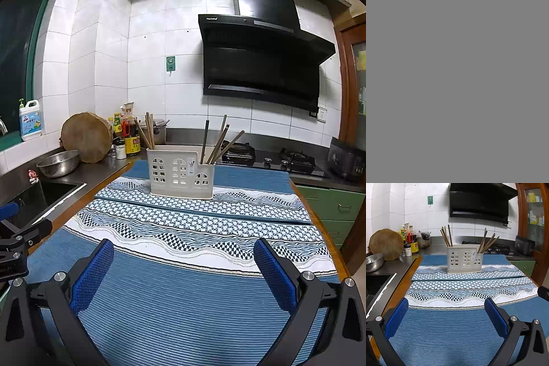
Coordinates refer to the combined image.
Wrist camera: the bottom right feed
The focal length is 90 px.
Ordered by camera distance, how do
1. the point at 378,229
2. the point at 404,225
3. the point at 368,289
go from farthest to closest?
the point at 404,225, the point at 378,229, the point at 368,289

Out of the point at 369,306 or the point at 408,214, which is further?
the point at 408,214

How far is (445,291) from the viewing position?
37.9 cm

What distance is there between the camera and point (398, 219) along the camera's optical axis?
82.4 cm

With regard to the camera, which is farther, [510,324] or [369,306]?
[369,306]

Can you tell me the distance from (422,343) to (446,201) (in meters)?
1.397

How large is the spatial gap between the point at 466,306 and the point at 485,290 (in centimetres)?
12.3

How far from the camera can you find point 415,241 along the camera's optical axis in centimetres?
84.7

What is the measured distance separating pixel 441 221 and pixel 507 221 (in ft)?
3.286

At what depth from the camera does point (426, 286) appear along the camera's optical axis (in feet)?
1.315

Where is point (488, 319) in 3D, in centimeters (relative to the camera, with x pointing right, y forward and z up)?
(10.2, 26.5, -14.2)

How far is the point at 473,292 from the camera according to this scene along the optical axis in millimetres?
379

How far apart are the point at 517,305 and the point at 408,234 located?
3.256 ft

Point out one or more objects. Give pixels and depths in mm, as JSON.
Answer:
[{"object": "white utensil holder", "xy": [464, 260], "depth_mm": 477}, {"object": "pot", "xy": [424, 239], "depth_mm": 950}, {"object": "blue patterned cloth", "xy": [453, 329], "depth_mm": 236}, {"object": "steel colander", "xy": [371, 263], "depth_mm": 460}, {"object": "round chopping board", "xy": [386, 244], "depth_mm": 630}]

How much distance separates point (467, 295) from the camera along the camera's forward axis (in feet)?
1.196

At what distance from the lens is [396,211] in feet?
2.371

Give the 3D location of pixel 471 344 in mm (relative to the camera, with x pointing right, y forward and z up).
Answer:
(42, 193, -179)

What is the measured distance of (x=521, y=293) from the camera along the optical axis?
14.47 inches
